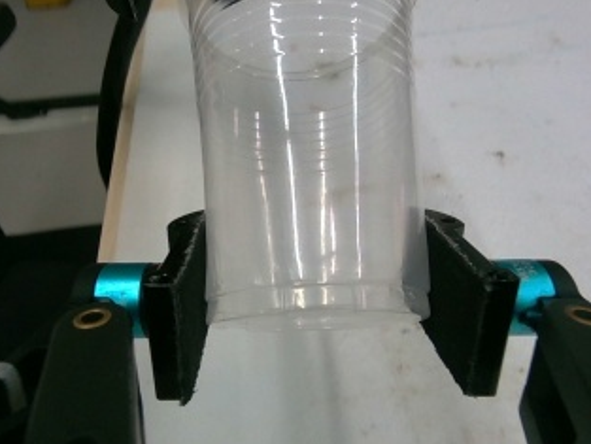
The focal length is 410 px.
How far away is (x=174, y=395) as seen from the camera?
7.9cm

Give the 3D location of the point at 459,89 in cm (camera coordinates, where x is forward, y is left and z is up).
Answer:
(33.7, -13.1, 10.6)

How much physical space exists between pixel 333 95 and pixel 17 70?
1840mm

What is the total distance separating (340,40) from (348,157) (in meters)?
0.03

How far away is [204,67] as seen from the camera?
0.10 metres

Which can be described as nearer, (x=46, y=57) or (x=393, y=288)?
(x=393, y=288)

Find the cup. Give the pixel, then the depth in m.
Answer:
(303, 138), 0.087 m

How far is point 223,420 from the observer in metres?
0.18

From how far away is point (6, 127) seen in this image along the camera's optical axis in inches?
50.33

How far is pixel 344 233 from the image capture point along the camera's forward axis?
0.09 m

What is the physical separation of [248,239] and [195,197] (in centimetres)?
19.3

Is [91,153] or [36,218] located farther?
[91,153]

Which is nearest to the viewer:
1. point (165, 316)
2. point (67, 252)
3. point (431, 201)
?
point (165, 316)

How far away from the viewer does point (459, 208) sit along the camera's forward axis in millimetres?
257

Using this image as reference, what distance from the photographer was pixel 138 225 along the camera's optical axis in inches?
10.09

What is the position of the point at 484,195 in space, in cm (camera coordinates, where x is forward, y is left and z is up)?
(26.4, -11.7, 1.7)

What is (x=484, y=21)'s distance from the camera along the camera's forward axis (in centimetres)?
40.8

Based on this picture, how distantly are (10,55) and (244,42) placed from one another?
1.95 metres
